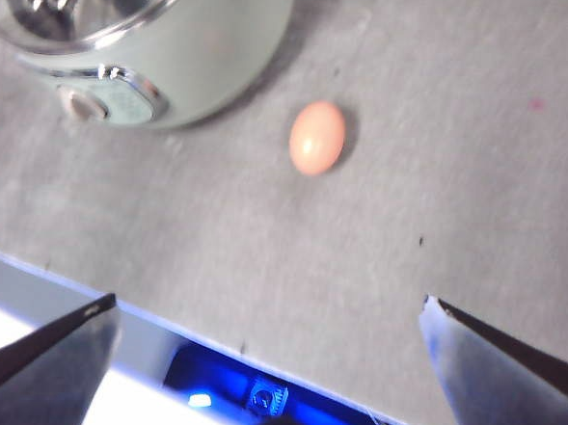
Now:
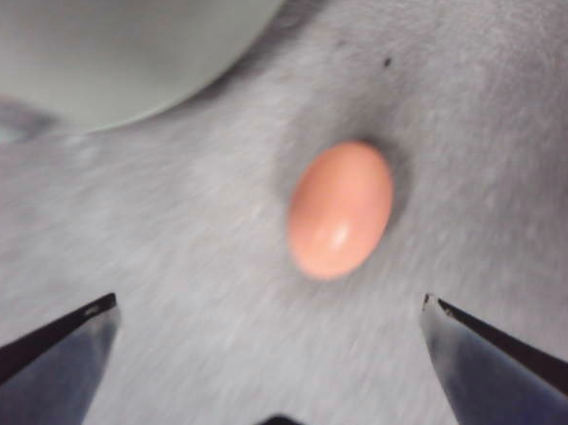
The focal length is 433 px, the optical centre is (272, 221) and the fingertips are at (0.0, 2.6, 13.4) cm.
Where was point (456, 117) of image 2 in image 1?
[375, 90]
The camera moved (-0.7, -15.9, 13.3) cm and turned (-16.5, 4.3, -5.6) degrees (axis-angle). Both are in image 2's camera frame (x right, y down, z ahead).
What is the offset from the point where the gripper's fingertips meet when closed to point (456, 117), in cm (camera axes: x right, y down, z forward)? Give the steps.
Match in image 1: (375, 90)
Lens distortion: small
Corrected for the turn = (375, 90) rotated by (16.5, -4.3, 5.6) degrees = (373, -48)
Shift in y = -48 − 117 = -165 px
Pixels from centre = -48 − 221 = -269 px
Depth = (focal length × move down − pixels from centre × move ahead) ÷ shift = (433 × (-15.9) − (-269) × 13.3) ÷ (-165) = (-6884.7 − (-3577.7)) ÷ (-165) = -3307 ÷ (-165) = 20.0 cm
Right of the camera = (x − centre x) × depth ÷ focal length = (456 − 272) × 20.0 ÷ 433 = 8.5 cm
Down from the camera = (y − centre y) × depth ÷ focal length = (117 − 221) × 20.0 ÷ 433 = -4.8 cm
From the fingertips = (right, down, depth) − fingertips = (8.5, -4.8, 20.0) − (0.0, 2.6, 13.4) = (8.5, -7.4, 6.6) cm
If I closed now, would that point be between the fingertips? no
